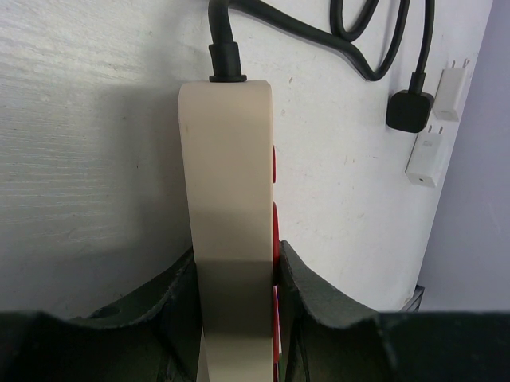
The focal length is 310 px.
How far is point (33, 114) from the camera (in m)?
0.090
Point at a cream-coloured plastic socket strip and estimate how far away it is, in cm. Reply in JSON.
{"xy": [225, 118], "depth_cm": 9.0}
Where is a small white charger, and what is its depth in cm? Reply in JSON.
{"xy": [427, 161], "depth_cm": 37.2}
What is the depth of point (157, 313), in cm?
7.2
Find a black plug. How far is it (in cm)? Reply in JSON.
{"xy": [409, 107], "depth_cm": 27.9}
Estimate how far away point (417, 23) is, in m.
0.299
